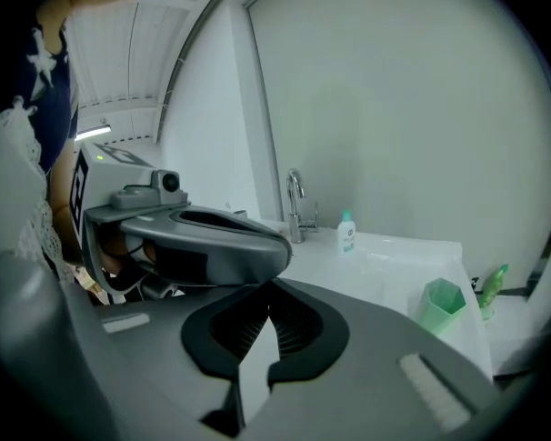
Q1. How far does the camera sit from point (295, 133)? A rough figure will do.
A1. 24 in

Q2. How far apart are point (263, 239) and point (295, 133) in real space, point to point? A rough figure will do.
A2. 27 in

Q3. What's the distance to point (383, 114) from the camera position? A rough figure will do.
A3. 14 in

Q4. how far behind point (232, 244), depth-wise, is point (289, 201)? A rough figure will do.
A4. 16 in

